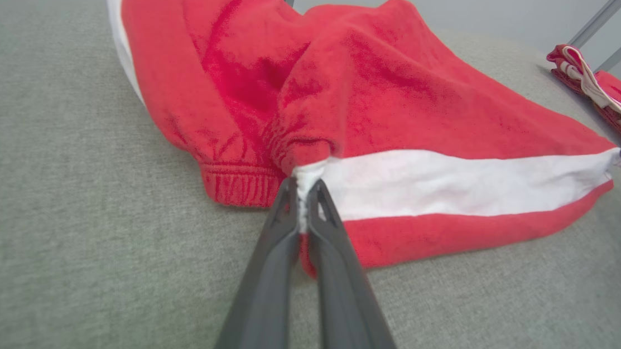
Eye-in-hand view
camera-nearest of the surface at (485, 45) and the surface at (177, 91): the surface at (177, 91)
deeper of the surface at (593, 202) and the surface at (155, 251): the surface at (593, 202)
range to the surface at (285, 136): 0.109 m
distance camera to the surface at (25, 295): 0.088 m
the surface at (198, 75) depth: 0.114 m
the surface at (25, 295) distance from the surface at (285, 136): 0.106 m
